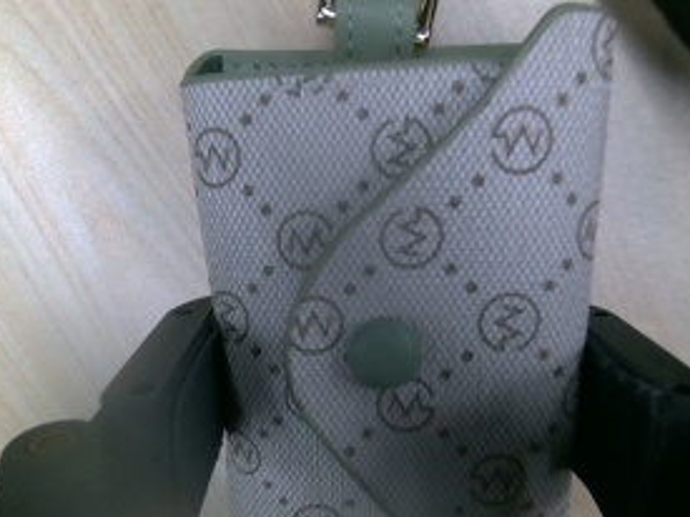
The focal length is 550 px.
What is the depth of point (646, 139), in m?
0.102
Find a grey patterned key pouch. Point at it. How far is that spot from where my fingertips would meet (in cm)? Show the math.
Where the fingertips would meet: pixel (378, 332), depth: about 11.2 cm
Grey patterned key pouch: pixel (397, 161), depth: about 7.2 cm
Ahead = object depth - fingertip depth = 7.2 - 11.2 = -4.0 cm
Right of the fingertips: about -0.1 cm
Down from the fingertips: about -2.5 cm
Straight-line distance = sqrt(ahead^2 + right^2 + down^2) = sqrt((-4.0)^2 + (-0.1)^2 + (-2.5)^2) = 4.7 cm
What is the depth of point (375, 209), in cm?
7.1
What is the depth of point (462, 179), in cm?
6.9
